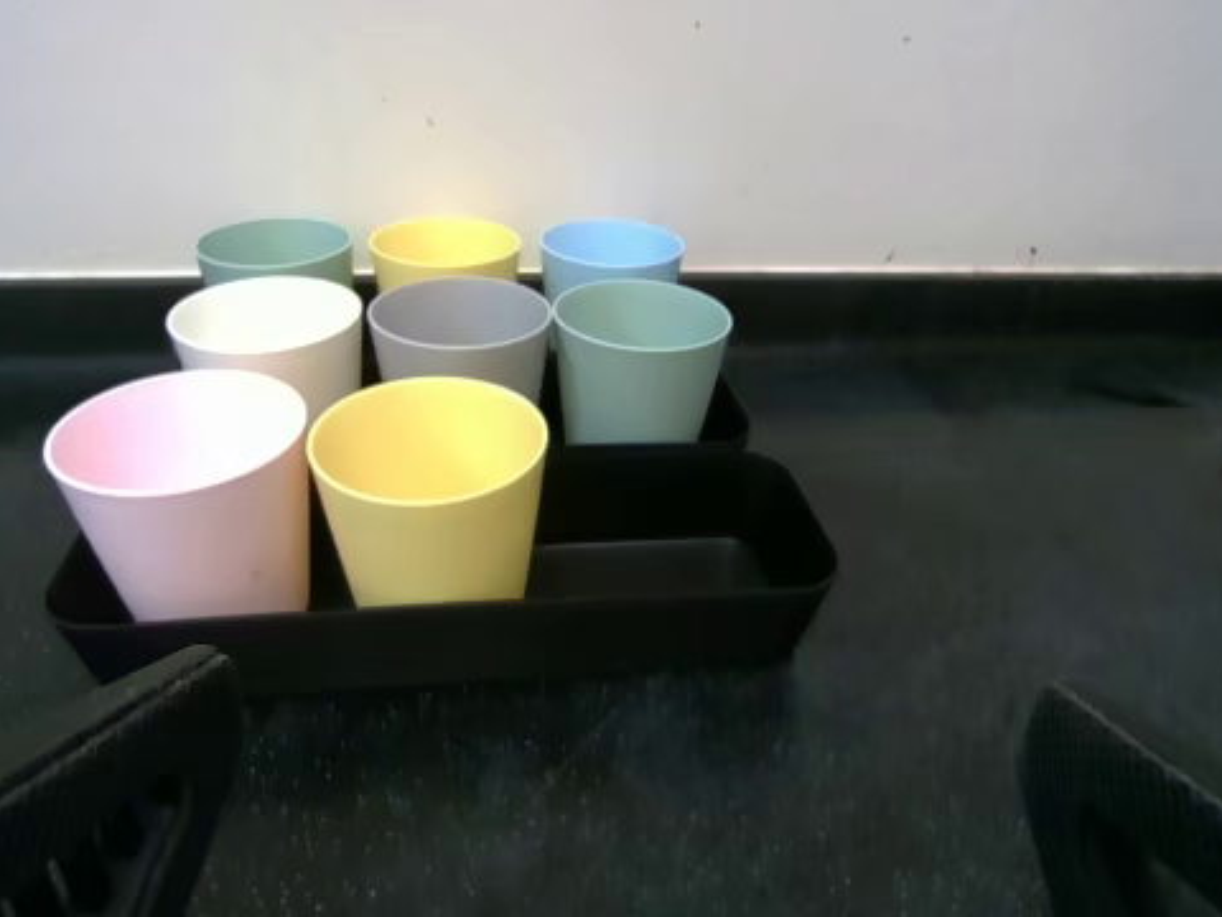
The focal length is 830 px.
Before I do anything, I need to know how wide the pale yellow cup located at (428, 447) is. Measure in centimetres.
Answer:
6.3 cm
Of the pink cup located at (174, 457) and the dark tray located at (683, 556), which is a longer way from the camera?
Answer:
The dark tray
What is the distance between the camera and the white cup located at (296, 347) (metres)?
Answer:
0.309 m
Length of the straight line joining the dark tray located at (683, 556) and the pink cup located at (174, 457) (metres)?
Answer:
0.197 m
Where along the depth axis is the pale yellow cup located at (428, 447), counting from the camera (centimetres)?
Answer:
29.4 cm
